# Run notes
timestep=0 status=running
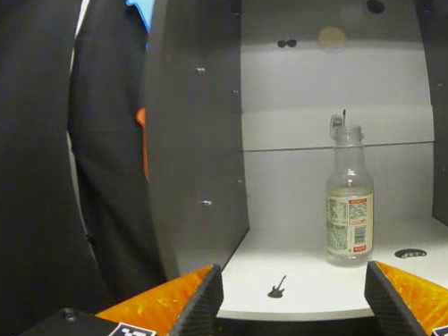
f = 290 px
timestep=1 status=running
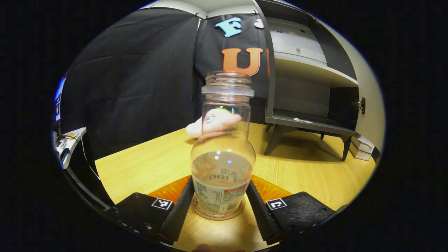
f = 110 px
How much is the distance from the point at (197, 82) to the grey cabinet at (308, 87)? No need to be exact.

78 cm

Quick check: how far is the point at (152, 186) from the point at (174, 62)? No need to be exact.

85 cm

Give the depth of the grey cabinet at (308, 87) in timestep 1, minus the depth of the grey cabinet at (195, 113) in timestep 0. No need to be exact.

7 cm

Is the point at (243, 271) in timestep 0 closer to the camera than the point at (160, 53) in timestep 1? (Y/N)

Y

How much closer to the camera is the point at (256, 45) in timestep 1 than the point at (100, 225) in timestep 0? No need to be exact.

28 cm

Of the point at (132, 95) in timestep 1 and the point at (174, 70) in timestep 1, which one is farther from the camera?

the point at (174, 70) in timestep 1

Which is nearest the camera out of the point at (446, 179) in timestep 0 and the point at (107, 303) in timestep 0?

the point at (446, 179) in timestep 0

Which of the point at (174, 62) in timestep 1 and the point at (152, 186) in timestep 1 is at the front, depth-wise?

the point at (152, 186) in timestep 1

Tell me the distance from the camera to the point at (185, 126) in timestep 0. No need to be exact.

28 cm

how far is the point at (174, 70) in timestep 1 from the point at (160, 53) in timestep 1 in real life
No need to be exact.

20 cm

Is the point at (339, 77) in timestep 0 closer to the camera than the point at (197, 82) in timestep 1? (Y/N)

Y

